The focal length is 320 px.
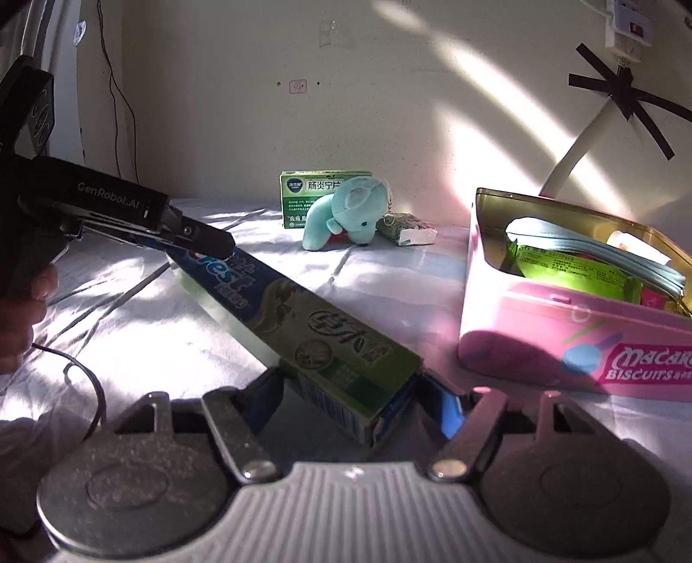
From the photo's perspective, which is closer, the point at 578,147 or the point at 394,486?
the point at 394,486

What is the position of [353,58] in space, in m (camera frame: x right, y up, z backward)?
(-0.002, 0.356, -0.383)

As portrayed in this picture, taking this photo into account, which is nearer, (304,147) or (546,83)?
(546,83)

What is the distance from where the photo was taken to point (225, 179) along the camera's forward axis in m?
0.588

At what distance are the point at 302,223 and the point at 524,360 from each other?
0.345 metres

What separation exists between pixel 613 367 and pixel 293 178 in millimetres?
400

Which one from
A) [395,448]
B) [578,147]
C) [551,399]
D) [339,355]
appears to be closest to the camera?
[551,399]

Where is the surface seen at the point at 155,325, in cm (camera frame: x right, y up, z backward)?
(-17.4, -2.4, -24.2)

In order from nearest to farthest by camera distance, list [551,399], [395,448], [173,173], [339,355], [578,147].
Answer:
1. [551,399]
2. [339,355]
3. [395,448]
4. [578,147]
5. [173,173]

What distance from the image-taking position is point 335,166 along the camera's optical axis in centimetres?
49.1

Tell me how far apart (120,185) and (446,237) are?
1.247ft

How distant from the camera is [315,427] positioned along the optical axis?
6.48 inches

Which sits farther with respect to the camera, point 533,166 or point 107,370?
point 533,166

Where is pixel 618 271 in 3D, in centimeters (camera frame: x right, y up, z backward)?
(20.5, 2.1, -18.8)

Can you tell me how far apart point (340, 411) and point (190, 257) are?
131 mm

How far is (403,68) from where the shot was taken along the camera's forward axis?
0.368m

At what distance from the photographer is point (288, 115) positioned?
471mm

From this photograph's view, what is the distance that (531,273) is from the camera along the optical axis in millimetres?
218

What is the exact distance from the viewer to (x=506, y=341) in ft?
0.574

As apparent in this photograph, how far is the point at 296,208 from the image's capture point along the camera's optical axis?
1.384ft

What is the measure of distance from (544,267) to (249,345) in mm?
213

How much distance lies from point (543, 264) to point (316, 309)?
0.183 m

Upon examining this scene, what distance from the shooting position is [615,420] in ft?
0.475
